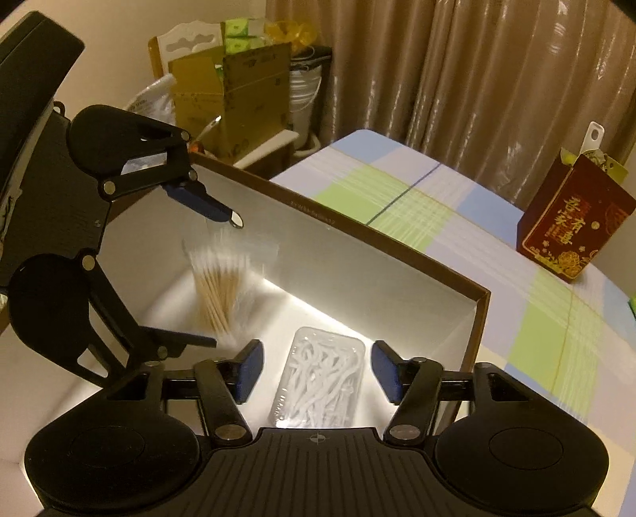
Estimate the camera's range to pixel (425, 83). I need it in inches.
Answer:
It's roughly 38.4 inches from the lens.
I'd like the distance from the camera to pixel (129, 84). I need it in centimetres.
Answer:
Depth: 95.5 centimetres.
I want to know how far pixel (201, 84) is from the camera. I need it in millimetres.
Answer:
738 millimetres, roughly.
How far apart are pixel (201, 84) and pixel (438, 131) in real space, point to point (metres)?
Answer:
Approximately 0.971 metres.
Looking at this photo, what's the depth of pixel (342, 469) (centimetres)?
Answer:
Somewhere near 4.7 centimetres.
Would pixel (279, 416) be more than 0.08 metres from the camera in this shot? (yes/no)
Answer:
Yes
